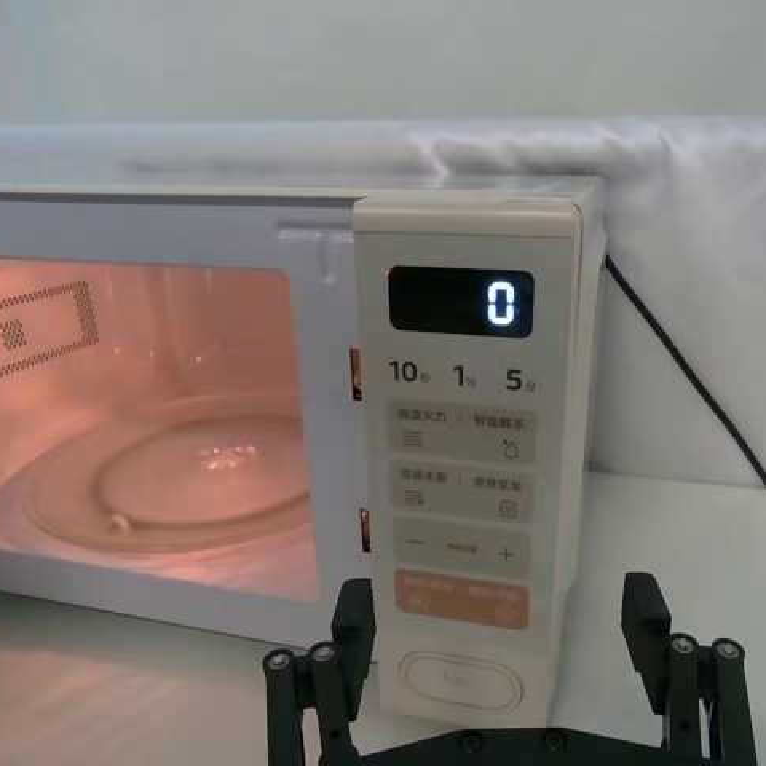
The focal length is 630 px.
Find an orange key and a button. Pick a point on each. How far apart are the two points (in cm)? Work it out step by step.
Orange key: pixel (461, 604), depth ~ 26.8 cm
Button: pixel (461, 680), depth ~ 28.4 cm
Difference across the image ~ 4.0 cm
Depth difference = 28.4 - 26.8 = 1.6 cm
Distance = sqrt(difference across the image**2 + depth difference**2) = sqrt(4.0**2 + 1.6**2) = 4.3 cm
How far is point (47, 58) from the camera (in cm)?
69.9
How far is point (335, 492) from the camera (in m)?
0.26
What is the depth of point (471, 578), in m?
0.26
